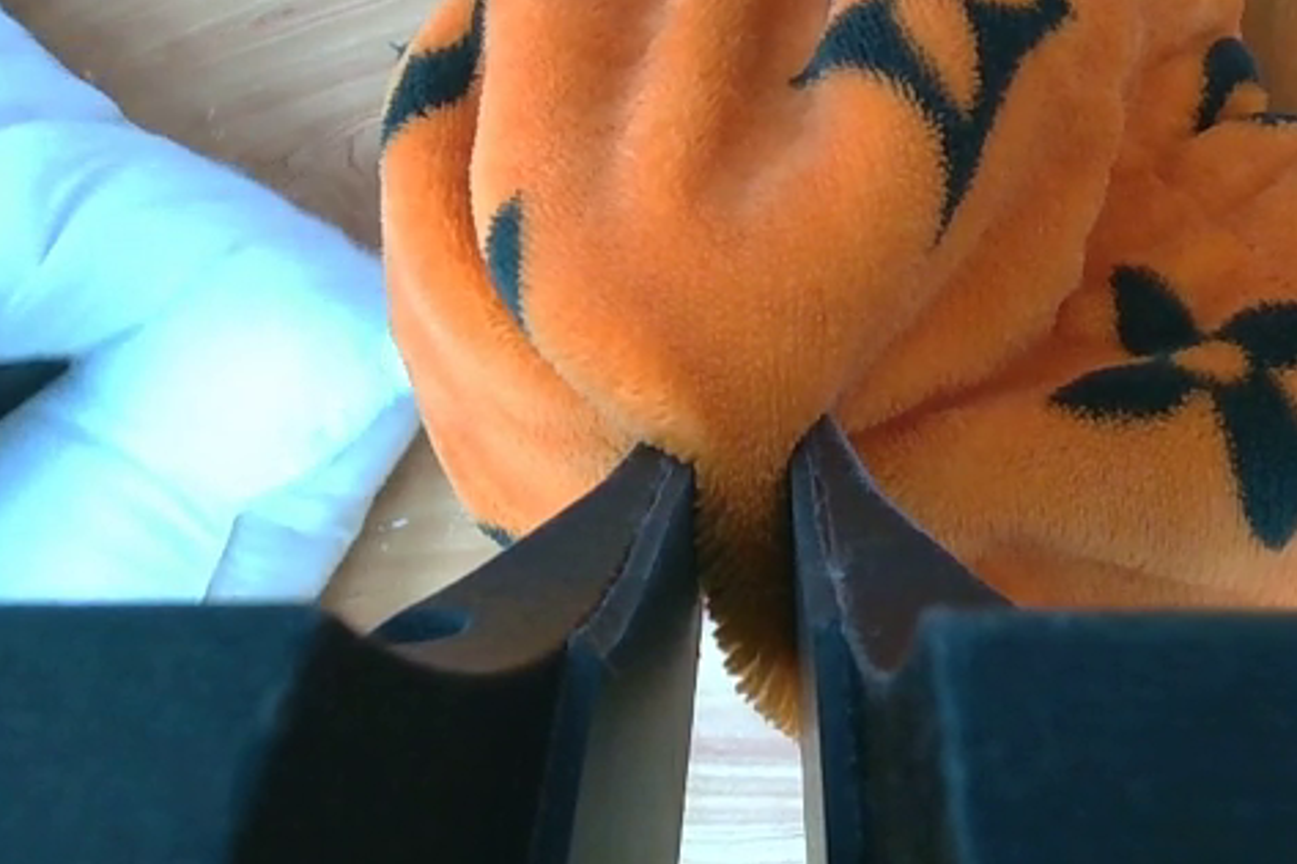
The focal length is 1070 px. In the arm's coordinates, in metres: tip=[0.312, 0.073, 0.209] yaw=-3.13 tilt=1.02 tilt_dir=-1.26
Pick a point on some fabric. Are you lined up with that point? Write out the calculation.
Fabric: pixel (933, 135)
Spot straight below the gripper: (1052, 408)
Gap right in the picture ≈ 0.026 m, ignoring height (the point only appears left of the landing spot because of the viewpoint)
Gap up in the picture ≈ 0.040 m
Picture right, in the arm's axes = (cos(yaw), sin(yaw)) = (cos(-3.13), sin(-3.13)) = (-1.000, -0.012)
Picture up, in the arm's axes = (-sin(yaw), cos(yaw)) = (0.012, -1.000)
Move = gap right × picture right + gap up × picture up = 0.026 × (-1.000, -0.012) + 0.040 × (0.012, -1.000) = (-0.026, -0.040) m
Goal = tip + move = (0.312, 0.073) + (-0.026, -0.040) = (0.286, 0.033) m
Distance to move = √((-0.026)² + (-0.040)²) = 0.048 m
Lined up (within 0.02 m)? 0.048 ≥ 0.02, so no
